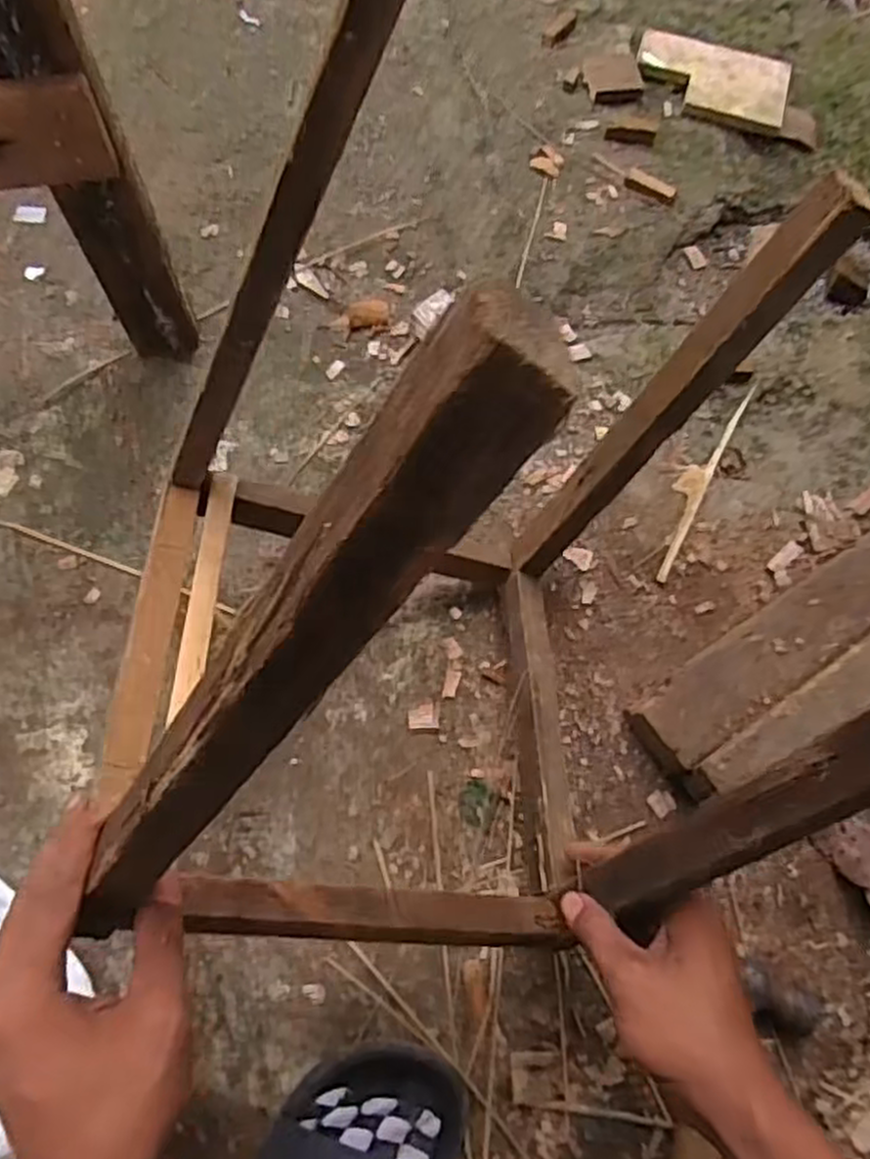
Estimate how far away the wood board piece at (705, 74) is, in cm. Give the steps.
Edge pixels: (637, 62), (787, 100)
True span ≈ 17.6 cm
Span in the image = √((787 - 637)² + (100 - 62)²) = 155 px
Focal length ≈ 770 px
Depth = focal length · true span / span in the image = 770 · 17.6 / 155 = 87.4 cm
